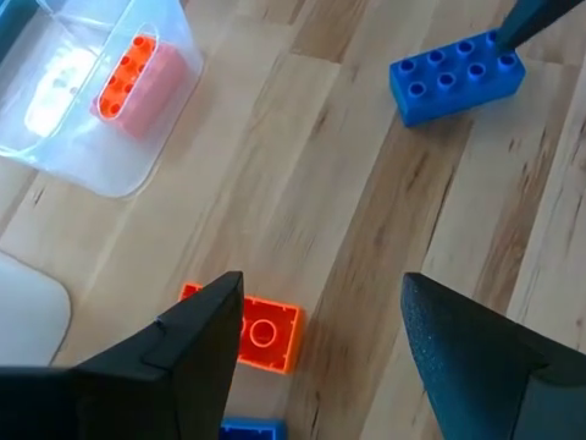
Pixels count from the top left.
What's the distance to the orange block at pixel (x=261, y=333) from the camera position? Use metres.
0.194
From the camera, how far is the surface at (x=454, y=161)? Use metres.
0.219
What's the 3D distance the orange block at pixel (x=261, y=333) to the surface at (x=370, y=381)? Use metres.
0.059
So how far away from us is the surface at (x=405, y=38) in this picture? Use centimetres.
25.0
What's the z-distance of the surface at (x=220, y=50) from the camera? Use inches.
11.0
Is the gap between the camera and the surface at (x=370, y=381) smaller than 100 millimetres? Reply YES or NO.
NO
